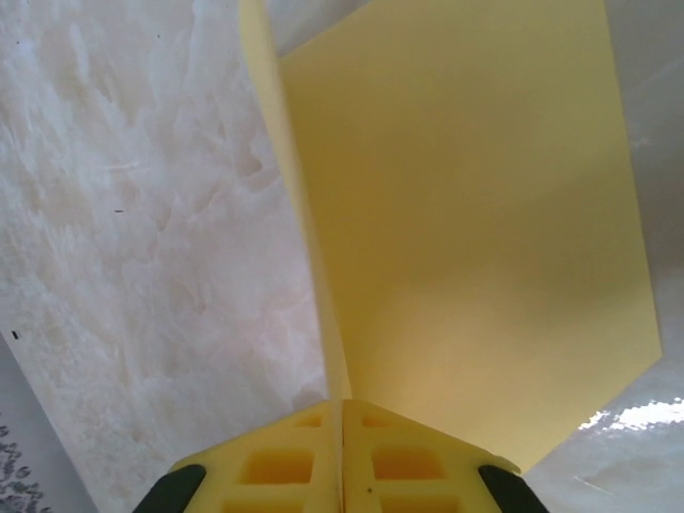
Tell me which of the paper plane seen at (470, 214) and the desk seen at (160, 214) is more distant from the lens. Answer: desk
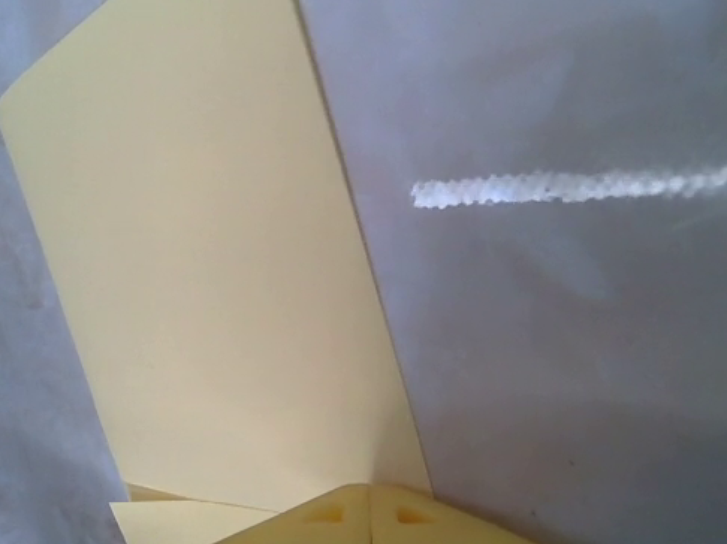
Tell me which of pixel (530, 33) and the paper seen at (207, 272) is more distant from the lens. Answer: paper seen at (207, 272)
